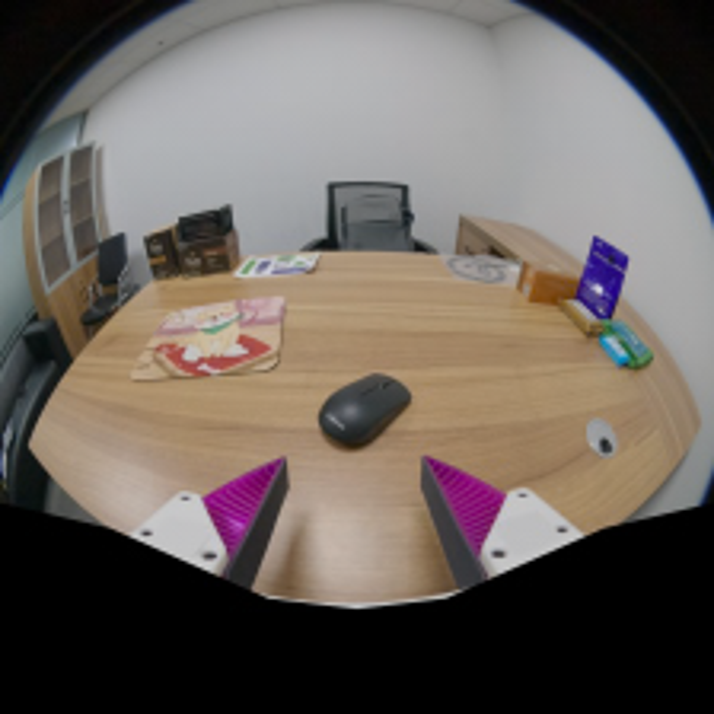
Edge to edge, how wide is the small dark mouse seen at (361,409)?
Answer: 5.9cm wide.
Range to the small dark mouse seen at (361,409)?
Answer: 27.0cm, roughly.
